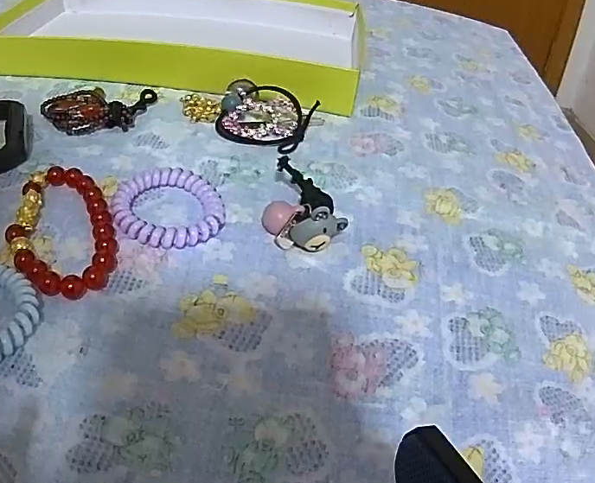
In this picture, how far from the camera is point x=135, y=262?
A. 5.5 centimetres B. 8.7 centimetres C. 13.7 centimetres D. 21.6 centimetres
D.
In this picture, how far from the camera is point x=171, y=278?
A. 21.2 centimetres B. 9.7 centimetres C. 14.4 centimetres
A.
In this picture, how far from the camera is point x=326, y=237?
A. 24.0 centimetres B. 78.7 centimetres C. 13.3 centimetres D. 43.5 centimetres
A.
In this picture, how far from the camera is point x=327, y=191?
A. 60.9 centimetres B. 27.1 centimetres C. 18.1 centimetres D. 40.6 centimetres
B.
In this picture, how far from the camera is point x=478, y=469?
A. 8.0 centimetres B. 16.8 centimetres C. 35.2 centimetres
B.
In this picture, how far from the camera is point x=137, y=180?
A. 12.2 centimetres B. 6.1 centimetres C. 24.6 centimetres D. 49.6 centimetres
C.
